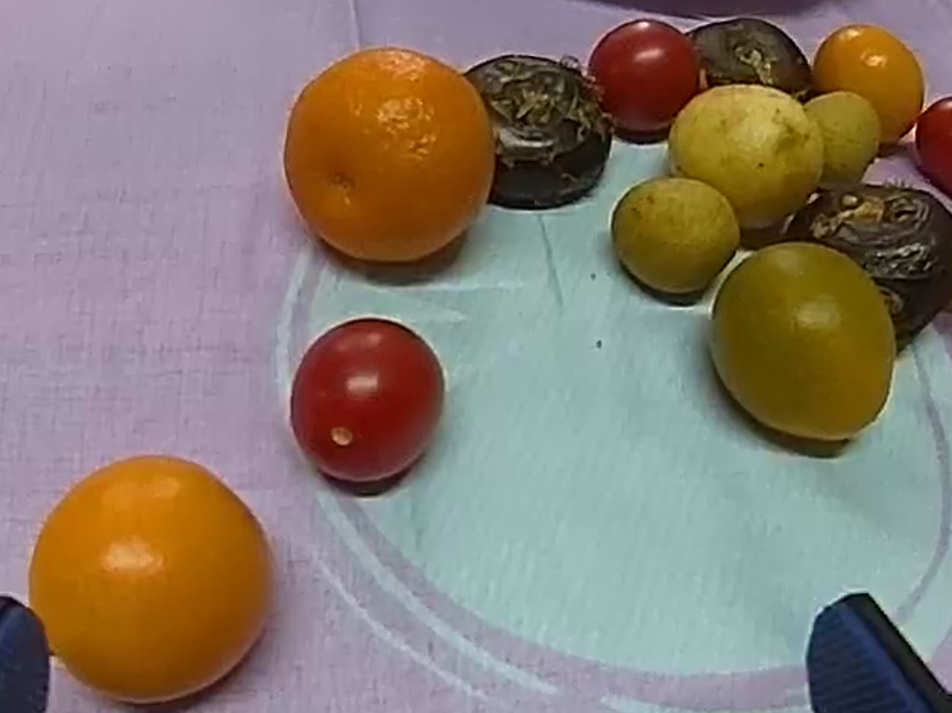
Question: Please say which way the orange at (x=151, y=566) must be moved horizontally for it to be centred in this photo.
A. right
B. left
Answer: A. right

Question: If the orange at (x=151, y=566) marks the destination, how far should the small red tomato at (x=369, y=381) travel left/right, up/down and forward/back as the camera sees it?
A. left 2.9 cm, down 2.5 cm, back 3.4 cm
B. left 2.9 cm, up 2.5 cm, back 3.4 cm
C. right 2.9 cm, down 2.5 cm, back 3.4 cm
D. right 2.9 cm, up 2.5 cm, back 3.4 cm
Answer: A. left 2.9 cm, down 2.5 cm, back 3.4 cm

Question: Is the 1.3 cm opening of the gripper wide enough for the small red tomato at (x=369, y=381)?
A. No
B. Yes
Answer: A. No

